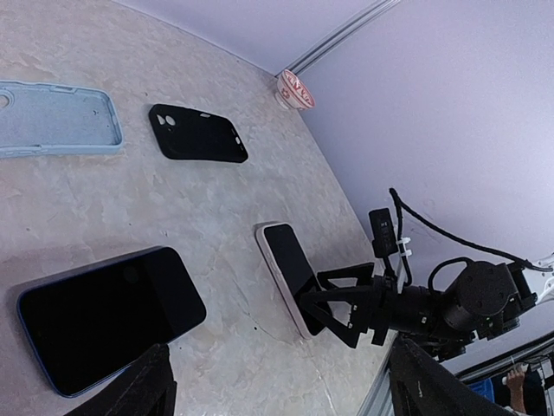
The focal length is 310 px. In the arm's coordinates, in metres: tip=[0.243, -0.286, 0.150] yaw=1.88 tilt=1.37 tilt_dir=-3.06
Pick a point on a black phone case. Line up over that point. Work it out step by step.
Black phone case: pixel (189, 134)
Going straight down, the gripper lands at: (120, 392)
Offset right in the picture ≈ -0.016 m, ignoring height (the point only appears right of the landing spot because of the viewpoint)
Offset up in the picture ≈ 0.288 m
Picture right, in the arm's axes = (cos(yaw), sin(yaw)) = (cos(1.88), sin(1.88)) = (-0.304, 0.953)
Picture up, in the arm's axes = (-sin(yaw), cos(yaw)) = (-0.953, -0.304)
Move = offset right × picture right + offset up × picture up = -0.016 × (-0.304, 0.953) + 0.288 × (-0.953, -0.304) = (-0.270, -0.103) m
Target = tip + move = (0.243, -0.286) + (-0.270, -0.103) = (-0.027, -0.389) m
Distance to move = √((-0.270)² + (-0.103)²) = 0.289 m
Already lined up (within 0.02 m)? 0.289 ≥ 0.02, so no
